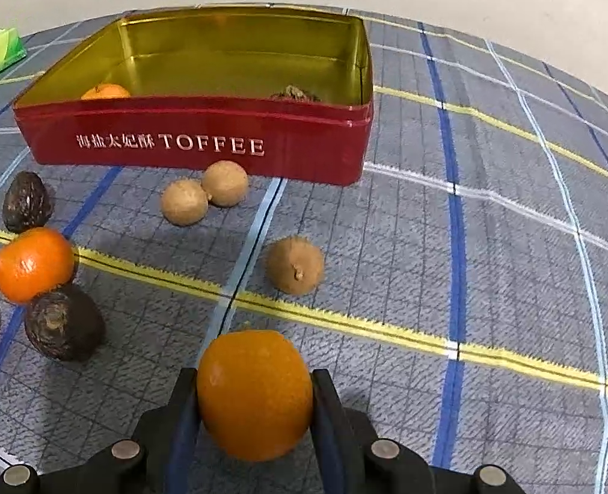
**Question:** how far away is the point at (56, 135) from the toffee tin at (232, 52)
**Answer:** Roughly 7.6 in

**Question:** distance from camera to the toffee tin at (232, 52)?
**Answer:** Roughly 12.5 in

**Question:** How far back from the lens is the point at (293, 231)?
**Answer:** Roughly 7.3 in

**Question:** How far apart, point to point, are the point at (502, 343) and the point at (539, 293)?
**Answer:** Roughly 1.9 in

**Question:** Identify the one closer to the camera: the point at (539, 293) or the point at (256, 465).
**Answer:** The point at (256, 465)

**Question:** What's the extra depth of the point at (486, 118) beyond the point at (502, 343)?
**Answer:** Roughly 5.1 in

**Question:** does the point at (56, 135) sit closer to the lens than the point at (21, 15) does
(Y/N)
**Answer:** Y

**Question:** Find the real distance, not the image one, between the point at (486, 118) and the point at (256, 465).
**Answer:** Roughly 12.4 in

